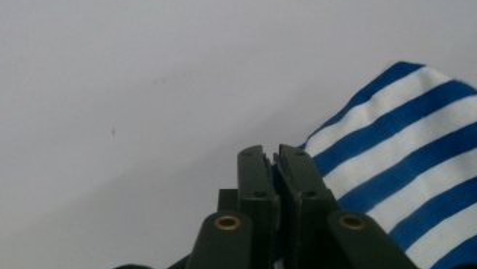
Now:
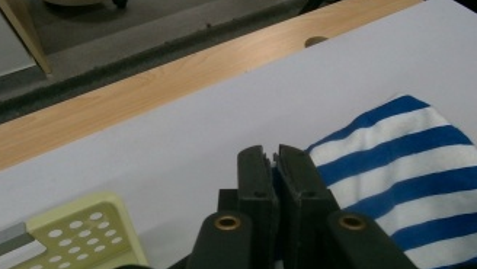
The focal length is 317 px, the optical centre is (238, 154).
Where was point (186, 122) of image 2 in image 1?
out of view
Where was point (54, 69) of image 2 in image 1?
out of view
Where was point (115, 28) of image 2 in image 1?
out of view
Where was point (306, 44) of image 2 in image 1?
out of view
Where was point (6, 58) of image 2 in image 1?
out of view
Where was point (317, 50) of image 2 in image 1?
out of view
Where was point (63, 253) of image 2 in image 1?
out of view
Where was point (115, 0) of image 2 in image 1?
out of view
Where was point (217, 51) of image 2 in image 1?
out of view
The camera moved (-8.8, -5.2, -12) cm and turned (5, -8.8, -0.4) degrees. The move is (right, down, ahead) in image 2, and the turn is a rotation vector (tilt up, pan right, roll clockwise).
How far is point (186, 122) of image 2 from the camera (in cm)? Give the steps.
Same point in image 1: out of view, so can't triangulate
Depth ≈ 38.0 cm
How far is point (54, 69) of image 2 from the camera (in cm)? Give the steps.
Same point in image 1: out of view, so can't triangulate
Depth ≈ 133.8 cm
